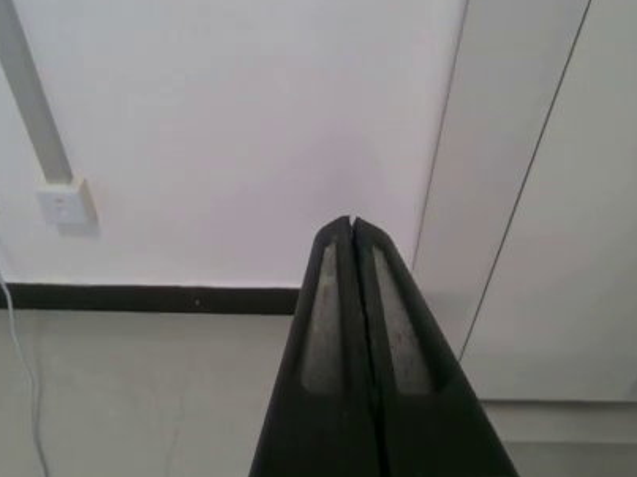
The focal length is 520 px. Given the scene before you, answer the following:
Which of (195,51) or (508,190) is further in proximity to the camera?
(195,51)

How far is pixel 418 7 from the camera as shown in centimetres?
54.4

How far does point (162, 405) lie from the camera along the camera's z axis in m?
0.708

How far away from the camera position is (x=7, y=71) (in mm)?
553

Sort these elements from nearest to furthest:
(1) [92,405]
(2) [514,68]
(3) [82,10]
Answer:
(2) [514,68]
(3) [82,10]
(1) [92,405]

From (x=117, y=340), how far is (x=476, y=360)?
20.49 inches

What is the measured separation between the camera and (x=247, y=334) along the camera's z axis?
31.16 inches

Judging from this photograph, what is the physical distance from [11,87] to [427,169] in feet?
1.616

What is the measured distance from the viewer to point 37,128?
1.960 ft

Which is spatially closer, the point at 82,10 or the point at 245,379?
the point at 82,10

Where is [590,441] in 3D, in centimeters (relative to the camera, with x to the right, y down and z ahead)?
(38.7, 29.0, 72.7)

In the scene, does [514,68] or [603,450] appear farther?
[603,450]

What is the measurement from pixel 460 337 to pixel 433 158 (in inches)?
9.12

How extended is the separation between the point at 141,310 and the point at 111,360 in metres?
0.089

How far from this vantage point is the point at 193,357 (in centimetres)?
75.9

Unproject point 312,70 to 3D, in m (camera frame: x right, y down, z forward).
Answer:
(-0.009, -0.187, 0.581)

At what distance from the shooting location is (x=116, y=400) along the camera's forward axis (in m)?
0.707

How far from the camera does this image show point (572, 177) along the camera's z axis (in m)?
0.404

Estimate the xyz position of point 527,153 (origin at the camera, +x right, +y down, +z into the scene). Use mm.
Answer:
(155, -63, 390)

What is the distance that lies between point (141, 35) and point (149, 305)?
1.333 ft

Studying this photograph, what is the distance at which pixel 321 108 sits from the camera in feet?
1.995

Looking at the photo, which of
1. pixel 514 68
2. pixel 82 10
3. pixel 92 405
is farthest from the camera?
pixel 92 405

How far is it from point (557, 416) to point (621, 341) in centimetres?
23.8
